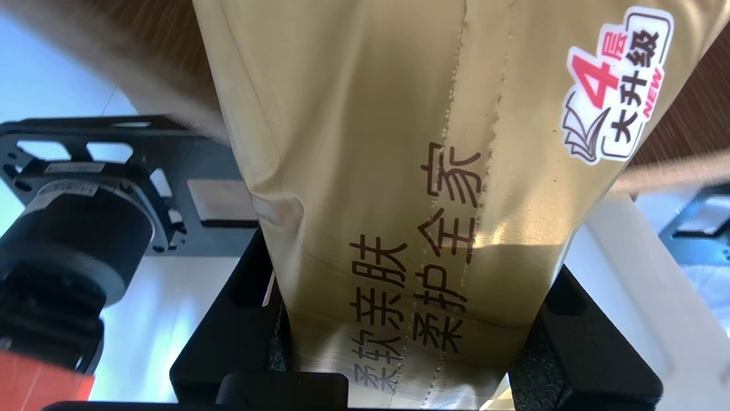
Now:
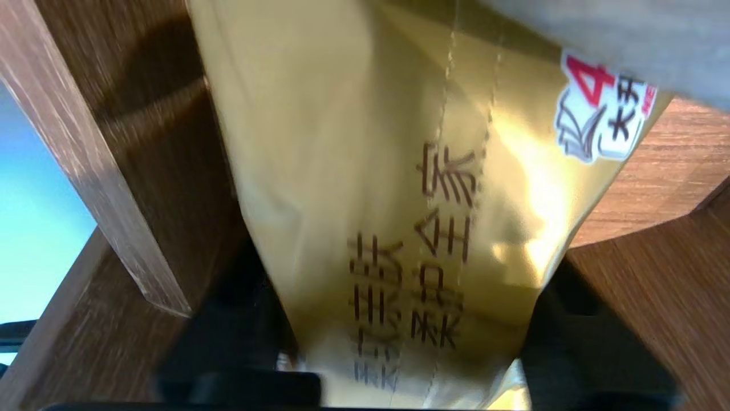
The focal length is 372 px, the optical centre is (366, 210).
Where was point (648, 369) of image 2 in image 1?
on the gripper
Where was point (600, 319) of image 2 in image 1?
on the gripper
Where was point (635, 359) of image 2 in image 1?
on the gripper
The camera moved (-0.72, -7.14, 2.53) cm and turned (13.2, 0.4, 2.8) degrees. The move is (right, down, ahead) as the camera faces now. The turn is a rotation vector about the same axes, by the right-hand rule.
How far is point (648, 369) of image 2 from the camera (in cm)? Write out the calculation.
Same point in image 1: it moves with the camera, so can't triangulate
Estimated depth ≈ 6.5 cm
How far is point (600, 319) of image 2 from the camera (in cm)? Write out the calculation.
Same point in image 1: it moves with the camera, so can't triangulate
Estimated depth ≈ 7.4 cm
